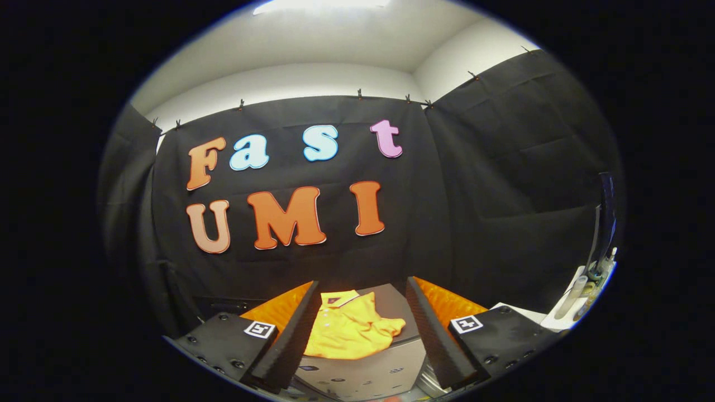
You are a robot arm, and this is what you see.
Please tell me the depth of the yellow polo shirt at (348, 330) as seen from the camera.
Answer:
37.1 cm.
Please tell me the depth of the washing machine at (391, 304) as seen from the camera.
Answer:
49.0 cm.
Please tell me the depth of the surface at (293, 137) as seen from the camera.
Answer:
92.3 cm.
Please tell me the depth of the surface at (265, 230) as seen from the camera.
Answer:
80.4 cm.
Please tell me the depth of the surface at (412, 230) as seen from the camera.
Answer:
103.4 cm.
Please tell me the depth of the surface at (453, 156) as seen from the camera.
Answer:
103.6 cm.
